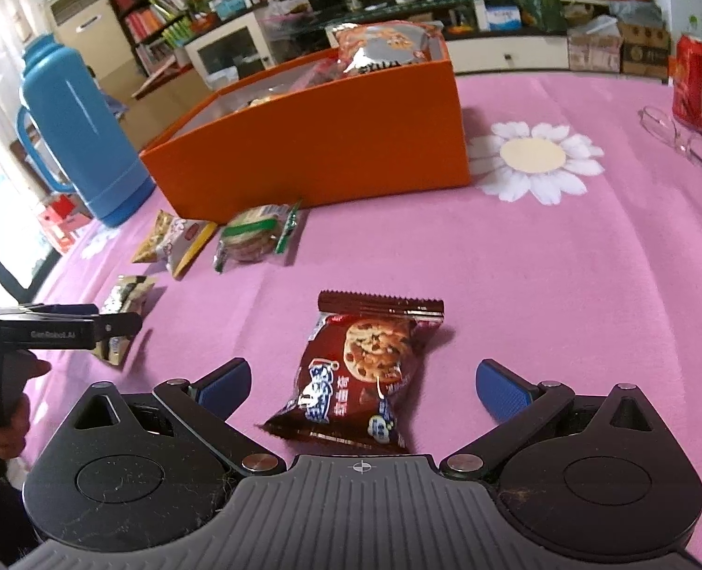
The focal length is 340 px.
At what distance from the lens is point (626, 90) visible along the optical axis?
306 millimetres

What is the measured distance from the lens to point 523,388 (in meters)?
0.09

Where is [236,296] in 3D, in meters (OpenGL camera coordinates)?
(-0.086, -0.009, -0.254)

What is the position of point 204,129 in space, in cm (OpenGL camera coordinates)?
(-12.1, 12.6, -24.7)

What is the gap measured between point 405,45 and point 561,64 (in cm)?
144.5

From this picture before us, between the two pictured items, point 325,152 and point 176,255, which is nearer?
point 325,152

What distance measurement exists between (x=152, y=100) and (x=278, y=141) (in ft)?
4.88

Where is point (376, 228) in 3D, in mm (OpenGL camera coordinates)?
(18, 42, -255)

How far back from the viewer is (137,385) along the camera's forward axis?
22.5 centimetres

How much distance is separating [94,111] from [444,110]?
51.3cm

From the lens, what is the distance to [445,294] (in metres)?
0.20

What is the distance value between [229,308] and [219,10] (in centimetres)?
187.7

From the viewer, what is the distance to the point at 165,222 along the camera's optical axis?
31.7cm

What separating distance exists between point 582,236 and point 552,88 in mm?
293

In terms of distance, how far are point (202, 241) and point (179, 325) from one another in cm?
9.8

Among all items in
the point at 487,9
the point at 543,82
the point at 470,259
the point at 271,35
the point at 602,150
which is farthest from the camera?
the point at 271,35

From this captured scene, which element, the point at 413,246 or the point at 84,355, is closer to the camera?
the point at 413,246

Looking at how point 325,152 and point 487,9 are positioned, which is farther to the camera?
point 487,9

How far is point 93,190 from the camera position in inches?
16.85

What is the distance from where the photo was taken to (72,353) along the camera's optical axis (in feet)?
0.95

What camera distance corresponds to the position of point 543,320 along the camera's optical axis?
16.5 cm

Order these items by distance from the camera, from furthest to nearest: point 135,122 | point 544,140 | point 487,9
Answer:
1. point 135,122
2. point 487,9
3. point 544,140

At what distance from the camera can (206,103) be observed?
1.202 feet
